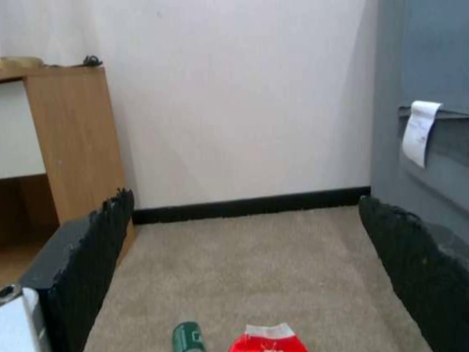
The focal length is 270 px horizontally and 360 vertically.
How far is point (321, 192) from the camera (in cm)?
95.0
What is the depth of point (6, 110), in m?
0.551
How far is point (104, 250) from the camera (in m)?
0.094
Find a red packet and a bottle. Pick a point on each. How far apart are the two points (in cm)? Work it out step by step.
Red packet: pixel (265, 351), depth ≈ 47.7 cm
Bottle: pixel (187, 343), depth ≈ 47.7 cm
Offset across the image ≈ 13.8 cm
Depth offset = 47.7 - 47.7 = 0.0 cm
Straight-line distance = √(offset across the image² + depth offset²) = √(13.8² + 0.0²) = 13.8 cm
